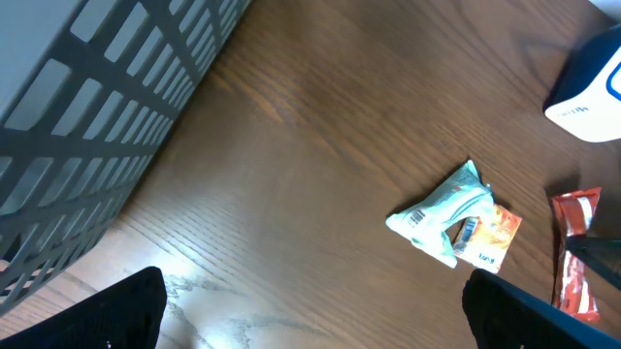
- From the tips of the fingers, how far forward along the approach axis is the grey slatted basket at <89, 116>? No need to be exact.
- 0.07 m
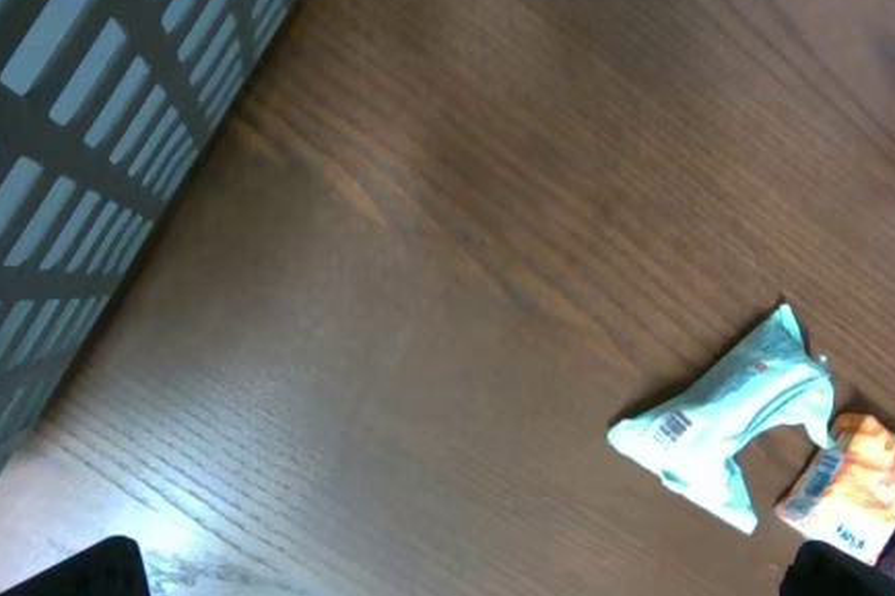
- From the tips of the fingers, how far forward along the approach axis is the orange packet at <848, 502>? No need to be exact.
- 0.22 m
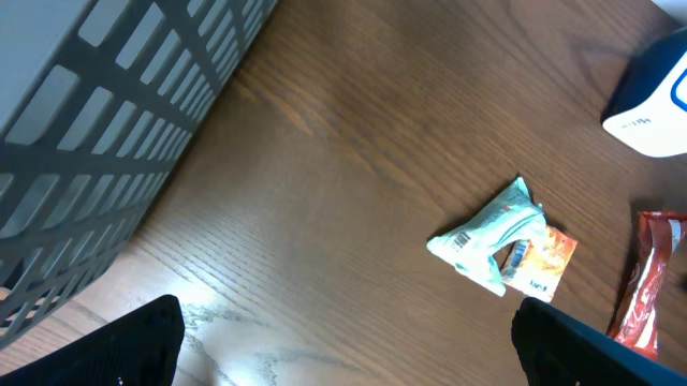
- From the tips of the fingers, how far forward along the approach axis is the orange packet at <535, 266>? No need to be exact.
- 0.22 m
